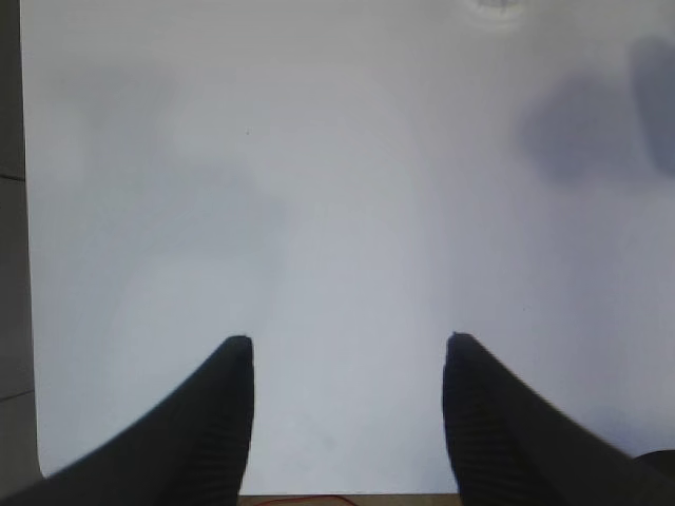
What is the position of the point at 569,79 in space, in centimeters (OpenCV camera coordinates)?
(15.5, -10.5, 35.0)

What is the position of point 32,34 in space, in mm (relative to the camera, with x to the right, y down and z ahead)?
(-257, -169, 439)

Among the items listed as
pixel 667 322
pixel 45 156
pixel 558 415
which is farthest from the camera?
pixel 45 156

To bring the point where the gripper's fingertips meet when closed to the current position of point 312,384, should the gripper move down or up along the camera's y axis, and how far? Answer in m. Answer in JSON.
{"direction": "down", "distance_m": 0.074}

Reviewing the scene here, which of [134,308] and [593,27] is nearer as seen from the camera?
[593,27]

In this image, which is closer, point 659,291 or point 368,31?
point 659,291

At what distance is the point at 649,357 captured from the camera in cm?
32.9

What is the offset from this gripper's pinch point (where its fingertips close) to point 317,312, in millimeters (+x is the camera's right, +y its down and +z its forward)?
(-17, 24, 253)

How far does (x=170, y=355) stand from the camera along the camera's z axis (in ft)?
1.29

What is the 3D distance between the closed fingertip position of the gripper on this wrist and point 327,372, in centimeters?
25.8

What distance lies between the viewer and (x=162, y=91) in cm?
41.1

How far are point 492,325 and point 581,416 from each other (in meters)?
0.08

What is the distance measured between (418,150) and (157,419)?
31.0 centimetres

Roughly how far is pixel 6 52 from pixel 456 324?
429mm

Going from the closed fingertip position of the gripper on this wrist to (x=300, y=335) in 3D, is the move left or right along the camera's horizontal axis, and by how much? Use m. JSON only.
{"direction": "left", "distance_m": 0.030}

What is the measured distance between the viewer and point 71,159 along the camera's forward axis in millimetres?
422

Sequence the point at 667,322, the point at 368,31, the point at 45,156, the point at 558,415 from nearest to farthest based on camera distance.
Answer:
the point at 558,415 → the point at 667,322 → the point at 368,31 → the point at 45,156

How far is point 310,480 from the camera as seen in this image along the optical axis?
0.37 metres

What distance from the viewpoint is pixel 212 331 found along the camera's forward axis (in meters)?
0.39

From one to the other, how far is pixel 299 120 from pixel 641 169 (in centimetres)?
23.4

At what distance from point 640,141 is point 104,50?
0.40m

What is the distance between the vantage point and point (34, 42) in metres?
0.44

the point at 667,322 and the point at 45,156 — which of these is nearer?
the point at 667,322

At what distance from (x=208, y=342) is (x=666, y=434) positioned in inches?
12.22

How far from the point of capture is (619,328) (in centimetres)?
33.3

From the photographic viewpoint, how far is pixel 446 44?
1.209 feet

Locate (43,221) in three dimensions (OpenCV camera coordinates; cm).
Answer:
(-23.7, -1.1, 42.2)
